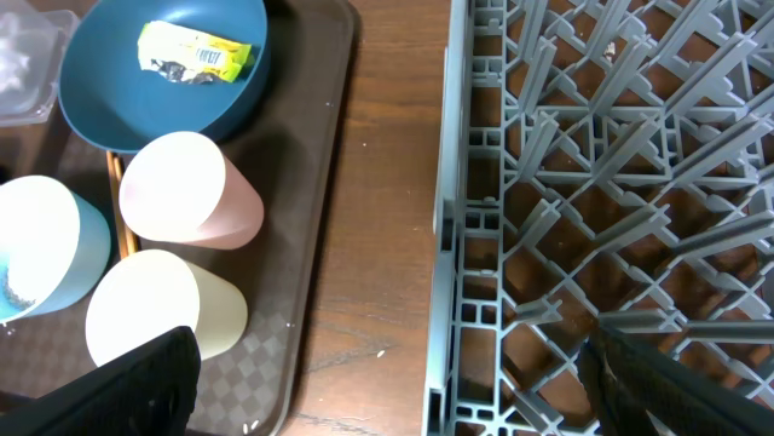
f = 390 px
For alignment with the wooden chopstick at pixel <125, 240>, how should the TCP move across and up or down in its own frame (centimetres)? 23.0 centimetres left / 9.1 centimetres down
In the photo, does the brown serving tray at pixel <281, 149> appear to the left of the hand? yes
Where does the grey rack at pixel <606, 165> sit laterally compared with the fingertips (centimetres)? 15.0 centimetres right
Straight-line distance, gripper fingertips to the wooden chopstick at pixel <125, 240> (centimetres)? ~33.9 centimetres
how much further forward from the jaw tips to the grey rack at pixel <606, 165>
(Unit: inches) ~7.3 inches
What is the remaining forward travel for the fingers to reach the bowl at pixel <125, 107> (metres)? ~0.316 metres
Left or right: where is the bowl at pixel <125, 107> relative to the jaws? left
